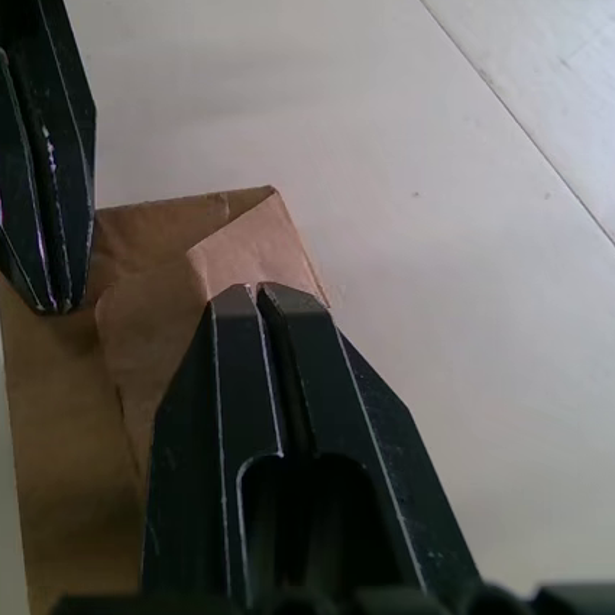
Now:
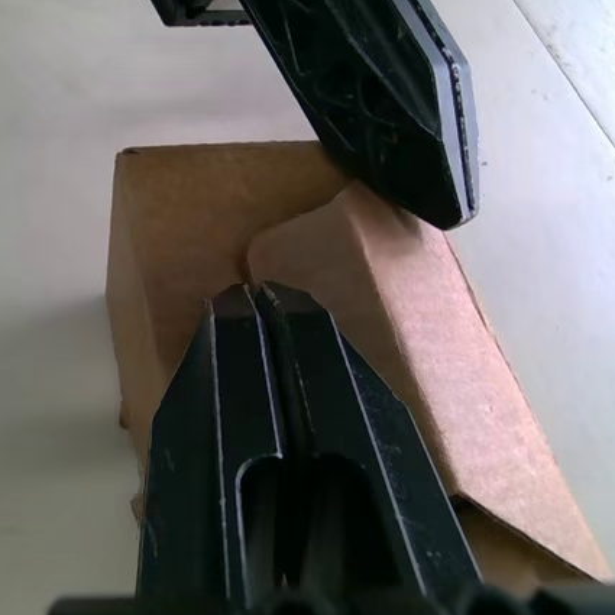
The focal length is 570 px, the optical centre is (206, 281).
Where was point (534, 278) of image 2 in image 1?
[467, 307]
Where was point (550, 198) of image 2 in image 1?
[484, 224]
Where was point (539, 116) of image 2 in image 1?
[471, 142]
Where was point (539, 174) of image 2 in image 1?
[471, 200]
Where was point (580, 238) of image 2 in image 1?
[517, 261]
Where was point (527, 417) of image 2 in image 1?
hidden
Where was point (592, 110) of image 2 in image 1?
[528, 131]
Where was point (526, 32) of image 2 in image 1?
[456, 61]
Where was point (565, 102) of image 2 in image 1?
[498, 125]
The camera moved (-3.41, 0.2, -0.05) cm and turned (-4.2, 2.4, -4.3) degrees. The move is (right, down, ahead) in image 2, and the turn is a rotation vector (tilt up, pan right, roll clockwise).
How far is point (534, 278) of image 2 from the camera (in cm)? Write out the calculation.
Match in image 1: (467, 307)
Lens distortion: small
Corrected for the turn = (467, 307) rotated by (4.2, -2.4, 4.3) degrees = (437, 283)
Shift in x = 437 - 534 = -97 px
Pixels from centre = 437 - 206 = 231 px
Depth = (focal length * move right - pixels from centre * move ahead) / shift = (570 * (-3.41) - 231 * (-0.05)) / (-97) = (-1943.7 - (-11.55)) / (-97) = -1932.15 / (-97) = 19.9 cm
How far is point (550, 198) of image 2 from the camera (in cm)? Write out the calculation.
Match in image 1: (484, 224)
Lens distortion: small
Corrected for the turn = (484, 224) rotated by (4.2, -2.4, 4.3) degrees = (462, 203)
Shift in x = 462 - 550 = -88 px
Pixels from centre = 462 - 206 = 256 px
Depth = (focal length * move right - pixels from centre * move ahead) / shift = (570 * (-3.41) - 256 * (-0.05)) / (-88) = (-1943.7 - (-12.8)) / (-88) = -1930.9 / (-88) = 21.9 cm
